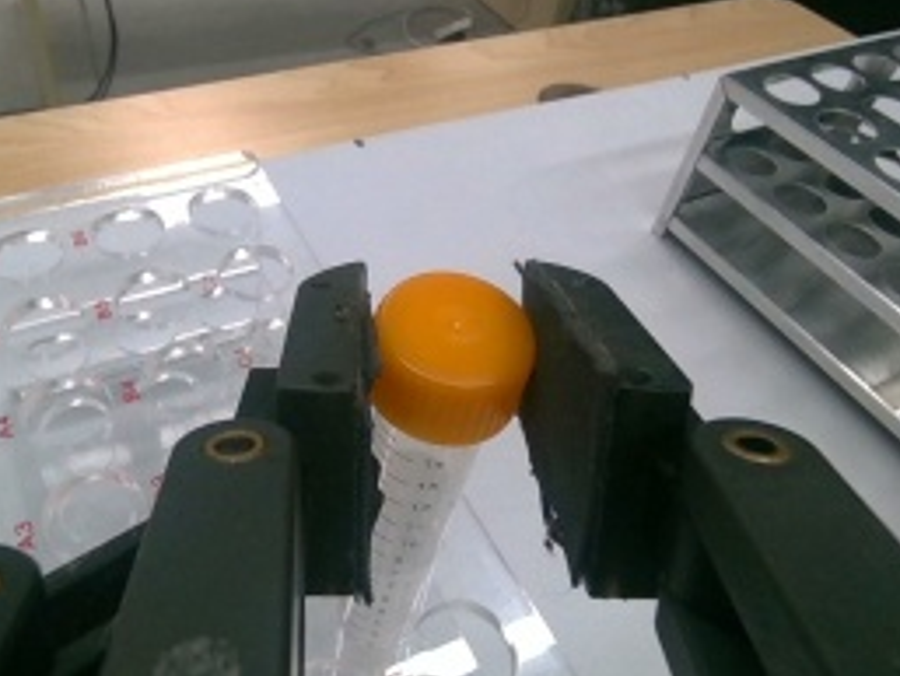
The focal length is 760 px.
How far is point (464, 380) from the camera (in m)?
0.08
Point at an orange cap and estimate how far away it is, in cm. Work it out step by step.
Pixel: (453, 327)
Edges: (450, 443), (458, 275)
Span in pixels = √((458 - 450)² + (443 - 275)²) = 168 px
Actual span ≈ 1.9 cm
Distance = focal length × actual span / span in pixels = 760 × 1.9 / 168 = 8.6 cm
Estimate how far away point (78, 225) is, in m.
0.18
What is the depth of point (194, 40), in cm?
176.0
